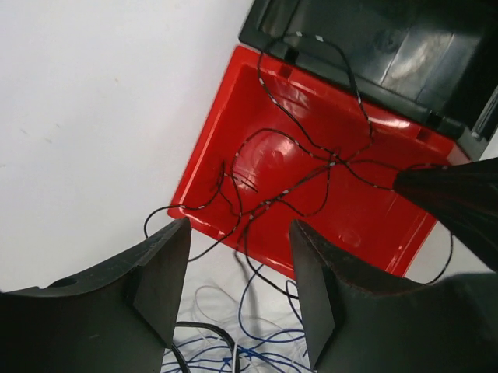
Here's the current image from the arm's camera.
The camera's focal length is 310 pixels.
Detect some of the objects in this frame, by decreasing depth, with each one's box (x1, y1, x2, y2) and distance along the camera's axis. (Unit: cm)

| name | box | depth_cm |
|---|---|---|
| black cable | [176, 321, 240, 372] | 26.3 |
| red plastic box | [169, 47, 468, 277] | 25.3 |
| black plastic box | [240, 0, 498, 160] | 22.7 |

